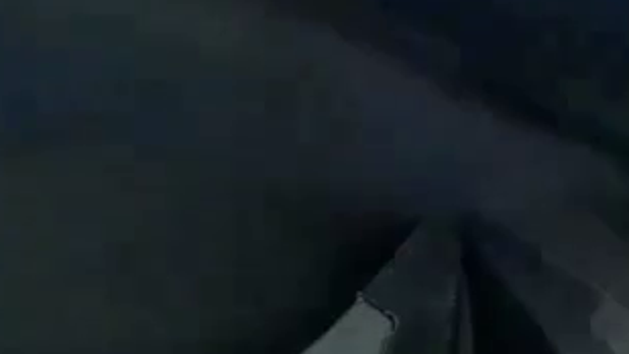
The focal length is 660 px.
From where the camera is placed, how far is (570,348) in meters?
0.061

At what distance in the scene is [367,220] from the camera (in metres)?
0.124

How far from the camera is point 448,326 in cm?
6.8

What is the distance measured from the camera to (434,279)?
0.078 meters

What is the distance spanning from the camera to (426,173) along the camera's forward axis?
12.6 cm

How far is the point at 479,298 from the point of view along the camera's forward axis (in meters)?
0.089
